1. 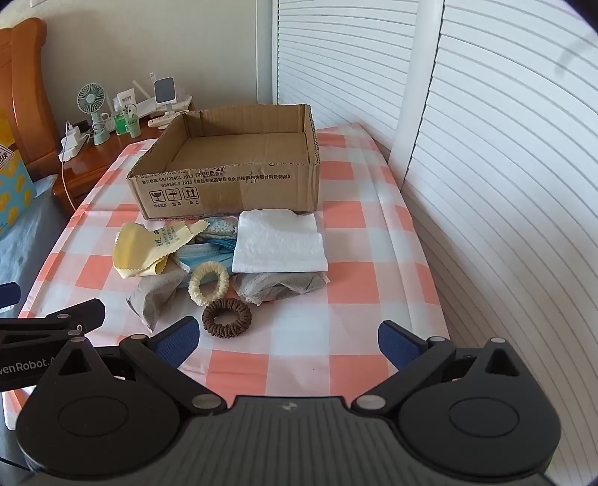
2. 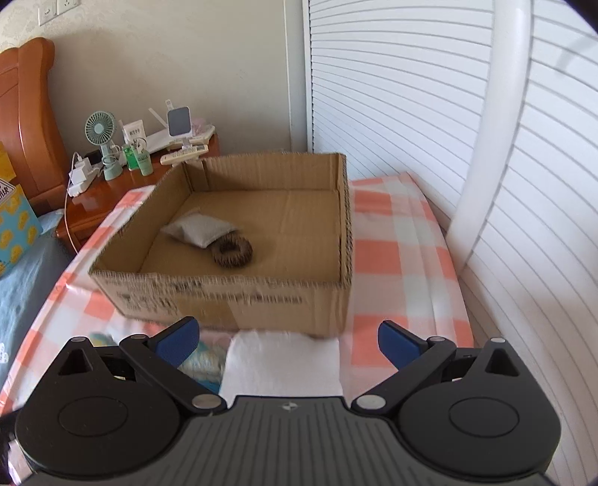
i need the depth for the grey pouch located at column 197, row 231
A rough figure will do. 314 millimetres
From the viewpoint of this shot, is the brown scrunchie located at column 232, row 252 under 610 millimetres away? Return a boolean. True
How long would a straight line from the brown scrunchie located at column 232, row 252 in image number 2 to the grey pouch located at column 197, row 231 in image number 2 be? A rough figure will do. 50 millimetres
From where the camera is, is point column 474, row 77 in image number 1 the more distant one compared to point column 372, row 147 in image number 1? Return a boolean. False
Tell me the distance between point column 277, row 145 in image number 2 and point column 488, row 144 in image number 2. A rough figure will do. 878 millimetres
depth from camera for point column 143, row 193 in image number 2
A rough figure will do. 481 millimetres
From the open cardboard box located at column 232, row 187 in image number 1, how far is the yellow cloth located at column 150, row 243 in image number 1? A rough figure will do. 122 millimetres
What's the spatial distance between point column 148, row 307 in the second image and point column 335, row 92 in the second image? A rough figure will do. 693 millimetres
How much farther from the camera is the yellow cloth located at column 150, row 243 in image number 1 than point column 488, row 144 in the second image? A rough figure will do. 69 millimetres
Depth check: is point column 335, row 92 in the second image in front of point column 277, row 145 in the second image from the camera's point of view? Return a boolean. True
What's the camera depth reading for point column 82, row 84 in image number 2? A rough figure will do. 606 millimetres
